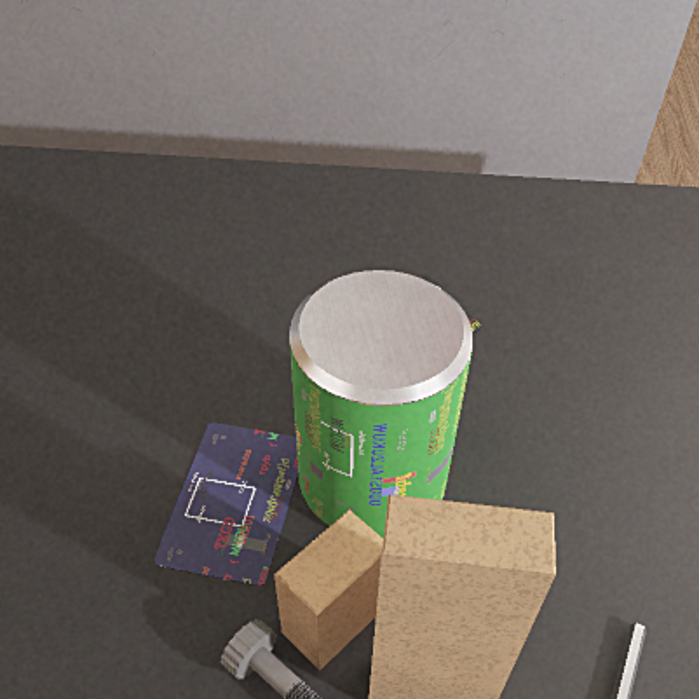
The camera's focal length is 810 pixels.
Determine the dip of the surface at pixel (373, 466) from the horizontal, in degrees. 90
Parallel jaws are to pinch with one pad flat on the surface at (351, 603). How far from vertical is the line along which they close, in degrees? 90
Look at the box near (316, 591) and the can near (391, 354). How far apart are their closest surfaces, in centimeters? 2
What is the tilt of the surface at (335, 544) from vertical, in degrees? 90
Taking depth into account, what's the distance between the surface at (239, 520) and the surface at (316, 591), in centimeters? 10
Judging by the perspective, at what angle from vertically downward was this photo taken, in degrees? 43
